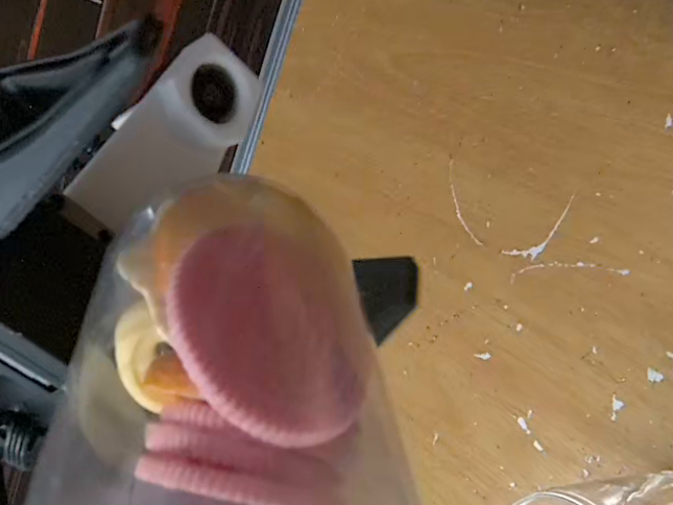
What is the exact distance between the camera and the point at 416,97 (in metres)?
0.56

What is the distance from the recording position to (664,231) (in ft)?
1.39

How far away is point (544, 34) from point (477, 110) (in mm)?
59

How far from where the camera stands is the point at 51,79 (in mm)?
153

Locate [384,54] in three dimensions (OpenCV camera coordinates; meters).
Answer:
(0.032, -0.145, 0.585)

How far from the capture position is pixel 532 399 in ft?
1.51

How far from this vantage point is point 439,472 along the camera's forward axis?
50.0 centimetres

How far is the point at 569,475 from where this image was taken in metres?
0.44

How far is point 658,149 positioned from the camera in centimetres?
43.1

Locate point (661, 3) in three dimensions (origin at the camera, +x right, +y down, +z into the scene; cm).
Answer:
(17.5, -12.8, 44.1)

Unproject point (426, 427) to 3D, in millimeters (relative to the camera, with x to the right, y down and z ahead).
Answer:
(59, 117, 513)

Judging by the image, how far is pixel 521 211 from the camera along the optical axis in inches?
19.06

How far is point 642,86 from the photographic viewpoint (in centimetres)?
44.1
